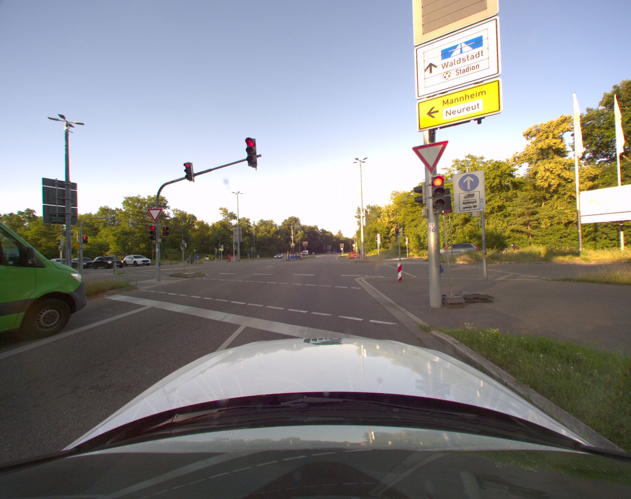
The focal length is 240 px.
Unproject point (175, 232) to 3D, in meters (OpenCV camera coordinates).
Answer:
(-44.88, -4.78, 73.19)

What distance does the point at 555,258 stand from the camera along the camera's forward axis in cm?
1518

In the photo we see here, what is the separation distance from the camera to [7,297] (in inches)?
150

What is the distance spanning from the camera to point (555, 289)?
7119 mm

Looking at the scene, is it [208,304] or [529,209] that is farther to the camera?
[529,209]

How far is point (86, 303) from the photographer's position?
17.0 ft

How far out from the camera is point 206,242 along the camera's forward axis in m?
67.4

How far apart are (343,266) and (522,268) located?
10.7 m

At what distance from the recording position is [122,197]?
6520cm

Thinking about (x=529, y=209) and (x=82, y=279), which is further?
(x=529, y=209)

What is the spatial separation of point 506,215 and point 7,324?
56.0 m

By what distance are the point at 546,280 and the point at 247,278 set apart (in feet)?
44.0

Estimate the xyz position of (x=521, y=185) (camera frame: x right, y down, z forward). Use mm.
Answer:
(34296, -10608, 40252)

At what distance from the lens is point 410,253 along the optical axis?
44097 mm

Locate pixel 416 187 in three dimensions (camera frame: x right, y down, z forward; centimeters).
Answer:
(260, -161, 631)

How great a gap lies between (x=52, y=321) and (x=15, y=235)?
64.7 inches

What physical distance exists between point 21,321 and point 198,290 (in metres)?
5.35

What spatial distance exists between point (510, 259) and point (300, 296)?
16508mm

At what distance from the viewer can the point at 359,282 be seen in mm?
10415

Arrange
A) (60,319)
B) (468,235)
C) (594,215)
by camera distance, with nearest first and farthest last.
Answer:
(60,319), (594,215), (468,235)

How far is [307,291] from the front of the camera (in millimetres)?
8514

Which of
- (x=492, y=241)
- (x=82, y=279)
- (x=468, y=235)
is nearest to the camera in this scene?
(x=82, y=279)

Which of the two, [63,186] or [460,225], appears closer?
[63,186]
